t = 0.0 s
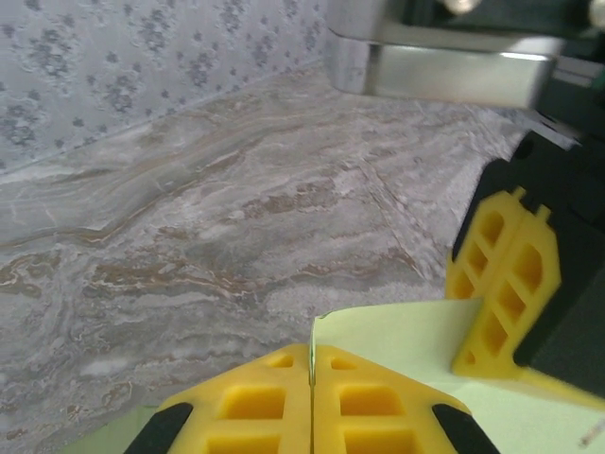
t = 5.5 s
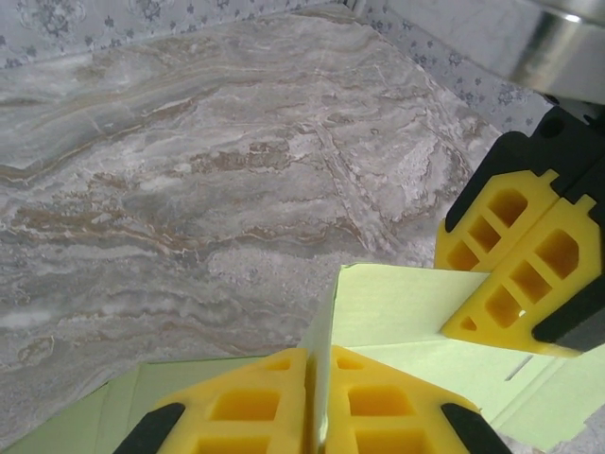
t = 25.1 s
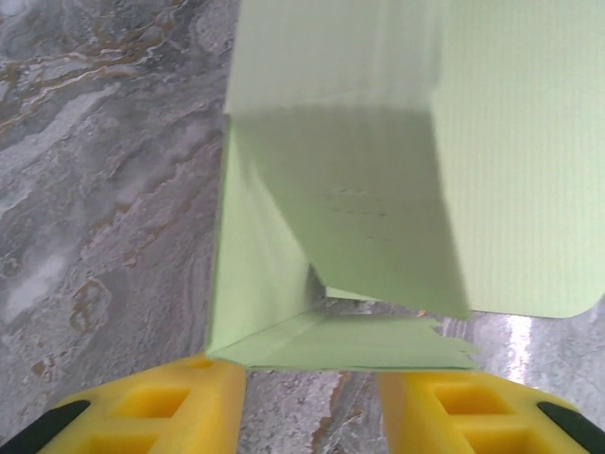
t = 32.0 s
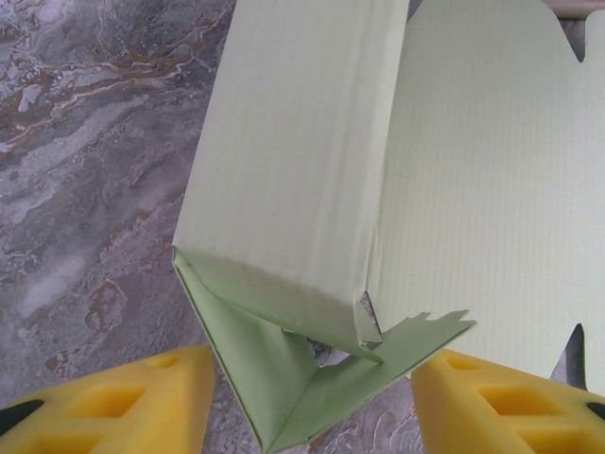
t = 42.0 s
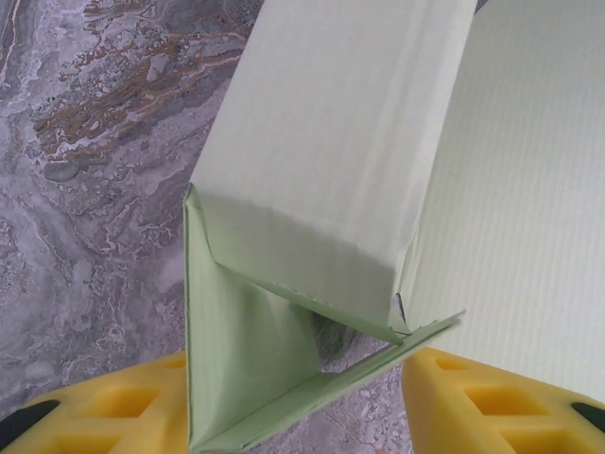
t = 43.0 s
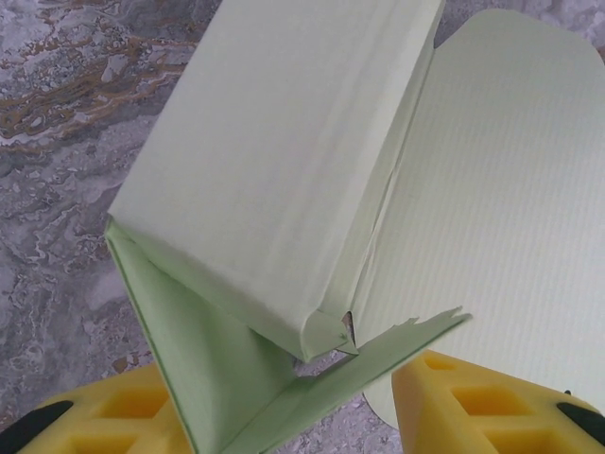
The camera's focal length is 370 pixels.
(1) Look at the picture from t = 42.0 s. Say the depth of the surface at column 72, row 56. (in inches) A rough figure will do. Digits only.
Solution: 7
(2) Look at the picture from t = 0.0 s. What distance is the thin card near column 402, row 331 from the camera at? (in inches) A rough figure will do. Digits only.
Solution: 4
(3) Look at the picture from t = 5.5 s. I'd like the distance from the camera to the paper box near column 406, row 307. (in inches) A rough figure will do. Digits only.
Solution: 4
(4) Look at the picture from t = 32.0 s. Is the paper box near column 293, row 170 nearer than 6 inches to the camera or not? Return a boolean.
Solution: true
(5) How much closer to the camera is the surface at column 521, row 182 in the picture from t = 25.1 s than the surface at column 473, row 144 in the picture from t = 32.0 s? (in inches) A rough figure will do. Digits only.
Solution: 1
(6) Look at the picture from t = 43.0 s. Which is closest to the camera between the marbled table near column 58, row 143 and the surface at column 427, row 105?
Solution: marbled table near column 58, row 143
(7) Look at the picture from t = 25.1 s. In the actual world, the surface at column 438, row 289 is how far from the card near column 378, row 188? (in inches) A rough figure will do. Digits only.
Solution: 1
